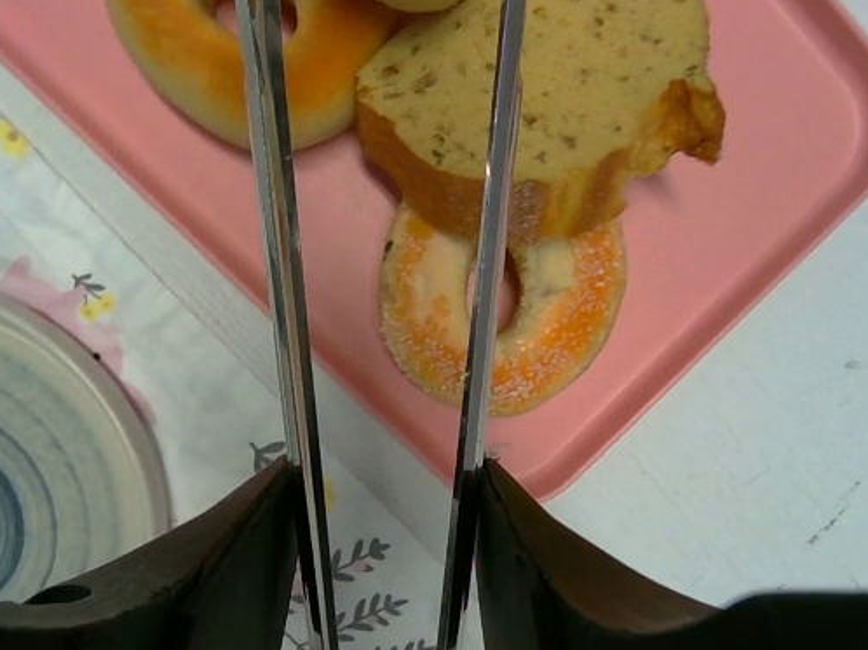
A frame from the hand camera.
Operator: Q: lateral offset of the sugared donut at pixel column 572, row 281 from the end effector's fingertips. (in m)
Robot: Around 0.058 m right.
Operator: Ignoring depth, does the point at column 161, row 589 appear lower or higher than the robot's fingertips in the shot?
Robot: In the shot, the point at column 161, row 589 appears lower than the robot's fingertips.
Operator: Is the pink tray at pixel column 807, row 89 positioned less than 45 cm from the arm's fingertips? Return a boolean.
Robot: true
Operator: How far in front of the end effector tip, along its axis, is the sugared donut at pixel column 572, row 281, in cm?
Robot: 9.1 cm ahead.
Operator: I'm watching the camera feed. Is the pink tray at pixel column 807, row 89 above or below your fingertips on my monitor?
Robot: The pink tray at pixel column 807, row 89 appears above the fingertips in the camera image.
